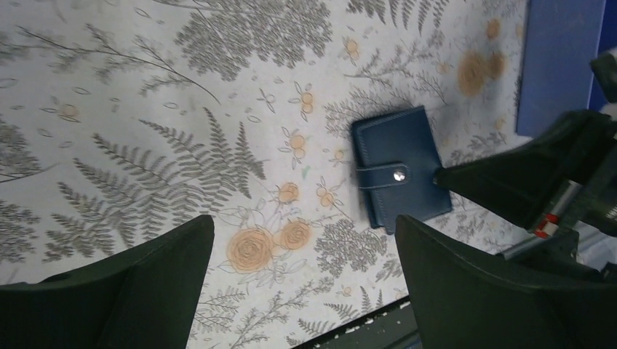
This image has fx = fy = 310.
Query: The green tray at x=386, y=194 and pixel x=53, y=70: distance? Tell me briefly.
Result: I can't find the green tray in this picture.
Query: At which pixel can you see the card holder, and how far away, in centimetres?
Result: x=399, y=171, 28.0 centimetres
